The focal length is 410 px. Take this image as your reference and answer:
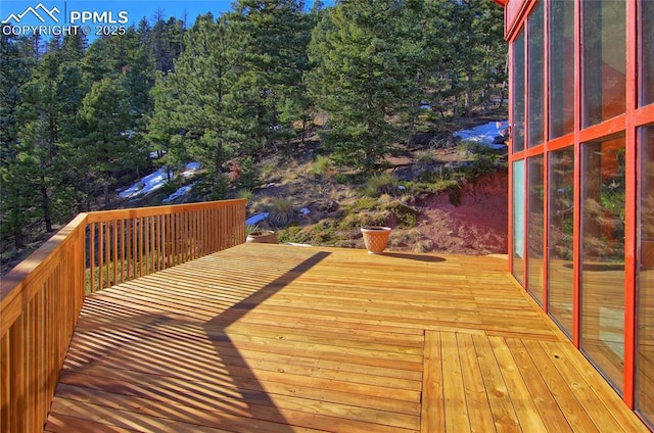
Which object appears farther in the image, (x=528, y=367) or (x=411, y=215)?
(x=411, y=215)

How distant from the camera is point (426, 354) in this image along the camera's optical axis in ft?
8.50

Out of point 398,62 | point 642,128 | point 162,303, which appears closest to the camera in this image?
point 642,128

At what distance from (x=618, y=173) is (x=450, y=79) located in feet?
48.4

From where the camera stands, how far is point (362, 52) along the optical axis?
1236cm

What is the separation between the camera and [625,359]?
6.42ft

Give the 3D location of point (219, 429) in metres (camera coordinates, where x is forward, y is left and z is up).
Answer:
(1.81, 0.48, -0.95)

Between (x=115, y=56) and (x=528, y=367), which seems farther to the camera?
(x=115, y=56)

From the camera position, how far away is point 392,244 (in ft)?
31.9

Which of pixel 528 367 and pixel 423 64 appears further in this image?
pixel 423 64

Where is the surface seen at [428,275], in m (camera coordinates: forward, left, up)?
(4.79, -1.20, -0.69)

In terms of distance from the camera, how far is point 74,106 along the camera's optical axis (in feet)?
57.8

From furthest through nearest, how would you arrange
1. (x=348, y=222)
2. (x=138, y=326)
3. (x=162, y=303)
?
(x=348, y=222), (x=162, y=303), (x=138, y=326)

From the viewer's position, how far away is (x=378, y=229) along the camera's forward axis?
6273mm

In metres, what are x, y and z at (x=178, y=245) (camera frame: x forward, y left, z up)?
(5.52, 2.02, -0.40)

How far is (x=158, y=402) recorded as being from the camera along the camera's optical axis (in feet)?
6.71

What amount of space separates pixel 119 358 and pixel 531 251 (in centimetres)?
349

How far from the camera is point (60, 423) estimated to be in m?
1.87

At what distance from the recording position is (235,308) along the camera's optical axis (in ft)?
11.5

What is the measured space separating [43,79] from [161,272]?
1689cm

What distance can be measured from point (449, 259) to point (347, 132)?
24.7 ft

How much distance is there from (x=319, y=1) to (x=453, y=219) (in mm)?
22163

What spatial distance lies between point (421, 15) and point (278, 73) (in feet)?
19.9
